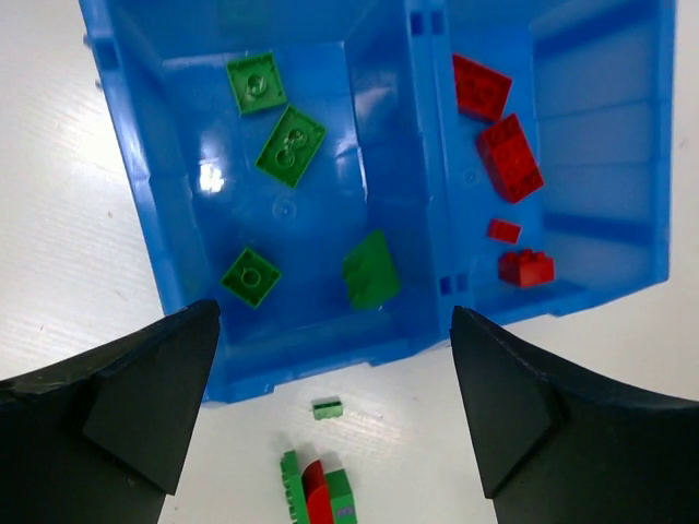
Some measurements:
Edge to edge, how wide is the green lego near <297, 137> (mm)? 30
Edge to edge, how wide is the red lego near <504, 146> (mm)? 35
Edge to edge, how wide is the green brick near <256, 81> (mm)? 31
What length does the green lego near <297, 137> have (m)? 0.046
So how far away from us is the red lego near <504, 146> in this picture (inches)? 12.9
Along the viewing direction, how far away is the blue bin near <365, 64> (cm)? 27.1
